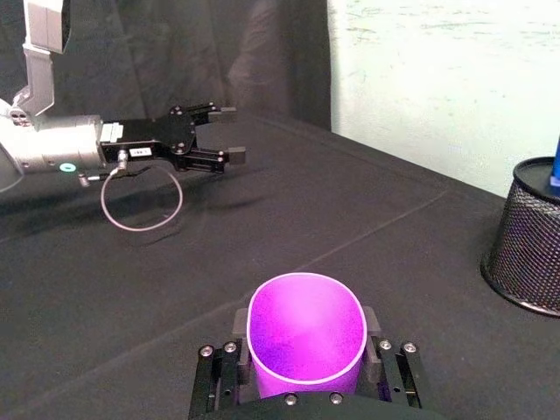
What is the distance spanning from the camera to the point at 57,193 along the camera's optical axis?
523 millimetres

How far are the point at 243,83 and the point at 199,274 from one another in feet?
2.096

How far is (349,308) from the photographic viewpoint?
0.156m

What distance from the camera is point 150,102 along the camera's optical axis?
2.505 ft

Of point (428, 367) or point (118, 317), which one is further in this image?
point (118, 317)

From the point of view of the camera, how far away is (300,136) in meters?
0.658

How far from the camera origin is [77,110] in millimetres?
697

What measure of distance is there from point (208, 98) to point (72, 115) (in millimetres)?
296

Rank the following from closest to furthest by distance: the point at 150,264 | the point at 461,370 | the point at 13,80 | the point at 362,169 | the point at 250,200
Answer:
the point at 461,370 → the point at 150,264 → the point at 250,200 → the point at 362,169 → the point at 13,80

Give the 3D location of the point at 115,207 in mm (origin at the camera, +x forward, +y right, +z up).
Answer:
(467, -223, 4)

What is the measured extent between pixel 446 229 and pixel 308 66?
68.0cm

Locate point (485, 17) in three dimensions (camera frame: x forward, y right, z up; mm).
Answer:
(608, 367, 345)

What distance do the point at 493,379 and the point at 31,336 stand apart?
1.170 feet

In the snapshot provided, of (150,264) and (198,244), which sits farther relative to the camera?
(198,244)

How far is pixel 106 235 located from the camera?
1.354ft

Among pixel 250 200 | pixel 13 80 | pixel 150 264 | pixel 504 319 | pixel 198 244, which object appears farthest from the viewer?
pixel 13 80

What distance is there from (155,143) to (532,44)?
2.011 feet

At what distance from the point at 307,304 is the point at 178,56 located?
74.0 centimetres

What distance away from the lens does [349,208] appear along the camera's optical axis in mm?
422

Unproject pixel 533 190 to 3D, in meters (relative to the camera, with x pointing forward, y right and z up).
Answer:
(0.239, 0.178, 0.014)

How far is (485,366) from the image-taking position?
0.769ft

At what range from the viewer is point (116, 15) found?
0.663 metres
